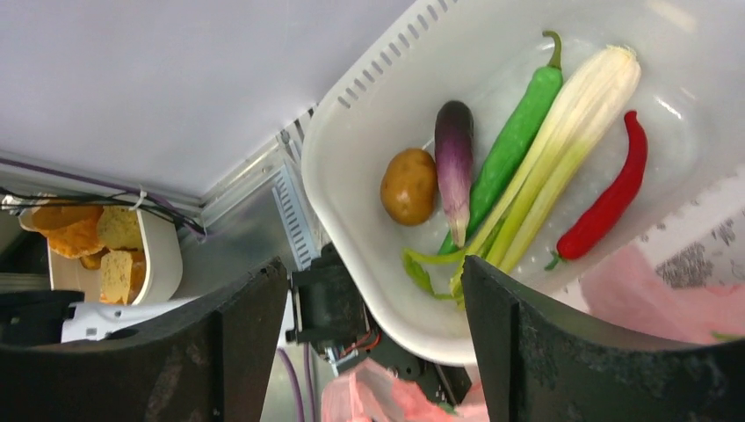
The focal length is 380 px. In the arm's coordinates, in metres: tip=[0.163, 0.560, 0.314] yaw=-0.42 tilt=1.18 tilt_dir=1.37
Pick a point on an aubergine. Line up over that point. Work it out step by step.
Aubergine: pixel (454, 163)
Going straight down, the gripper lands at: (508, 291)
Offset right in the image ≈ -0.036 m
Offset up in the image ≈ 0.135 m
Image right, in the arm's axes = (cos(yaw), sin(yaw)) = (cos(-0.42), sin(-0.42)) = (0.913, -0.408)
Image up, in the arm's axes = (-sin(yaw), cos(yaw)) = (0.408, 0.913)
Move = offset right * image right + offset up * image up = -0.036 * (0.913, -0.408) + 0.135 * (0.408, 0.913) = (0.022, 0.138) m
Target = tip + move = (0.163, 0.560) + (0.022, 0.138) = (0.185, 0.698) m
Length of the move = sqrt(0.022^2 + 0.138^2) = 0.140 m
Lined up already (within 0.02 m)? 0.140 >= 0.02, so no
